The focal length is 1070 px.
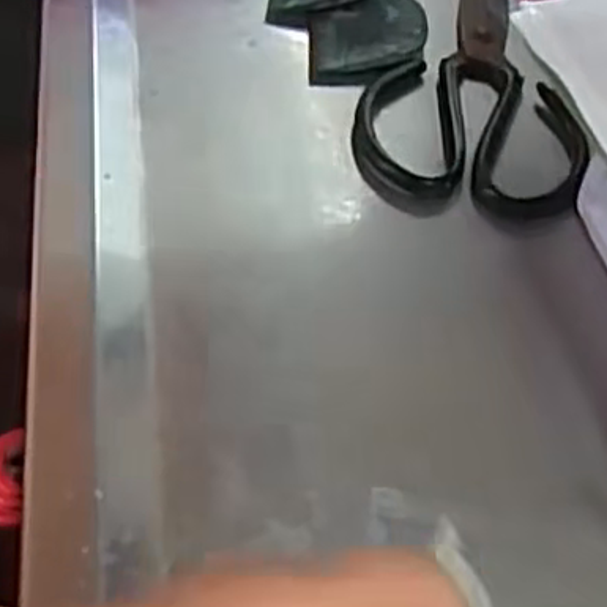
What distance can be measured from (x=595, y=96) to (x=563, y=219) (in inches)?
2.60

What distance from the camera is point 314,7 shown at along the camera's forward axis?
1.725 ft

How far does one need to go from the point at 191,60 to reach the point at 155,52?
1.8 centimetres

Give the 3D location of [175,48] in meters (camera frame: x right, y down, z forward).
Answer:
(-0.063, -0.125, 0.513)

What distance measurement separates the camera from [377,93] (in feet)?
1.642

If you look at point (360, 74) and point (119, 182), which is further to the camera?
point (360, 74)

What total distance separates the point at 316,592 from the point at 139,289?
9.76 inches

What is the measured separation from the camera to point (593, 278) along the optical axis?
0.456m

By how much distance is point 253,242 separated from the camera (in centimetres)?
46.1

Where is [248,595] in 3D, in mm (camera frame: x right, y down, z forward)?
(-12, 61, 235)

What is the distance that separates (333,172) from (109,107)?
0.334ft

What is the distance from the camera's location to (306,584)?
236 millimetres

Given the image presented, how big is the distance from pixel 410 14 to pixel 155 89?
14.1 centimetres

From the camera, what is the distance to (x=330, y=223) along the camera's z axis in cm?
45.8

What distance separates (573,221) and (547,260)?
2.4cm

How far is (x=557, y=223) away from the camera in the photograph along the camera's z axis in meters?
0.466

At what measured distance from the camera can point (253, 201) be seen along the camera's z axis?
46.2cm

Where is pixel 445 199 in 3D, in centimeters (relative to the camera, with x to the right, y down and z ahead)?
(6.2, -4.5, 46.3)

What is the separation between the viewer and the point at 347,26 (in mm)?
520
